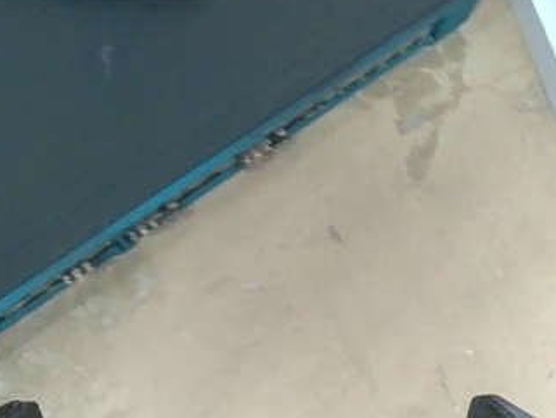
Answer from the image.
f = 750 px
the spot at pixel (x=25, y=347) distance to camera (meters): 0.385
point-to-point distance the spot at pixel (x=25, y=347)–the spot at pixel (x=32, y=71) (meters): 0.139
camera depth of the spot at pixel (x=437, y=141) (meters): 0.418
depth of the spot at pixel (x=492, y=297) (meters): 0.398
